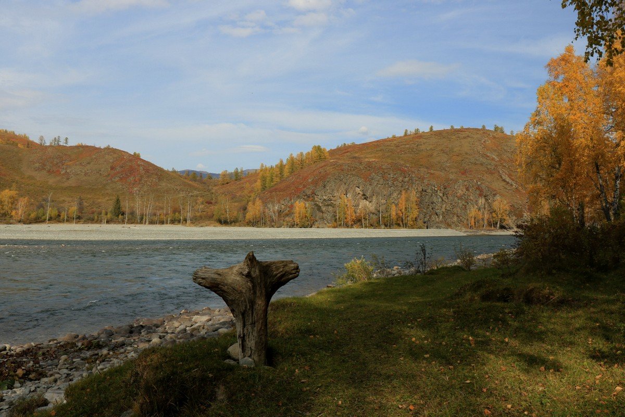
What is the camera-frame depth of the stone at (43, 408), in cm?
670.9
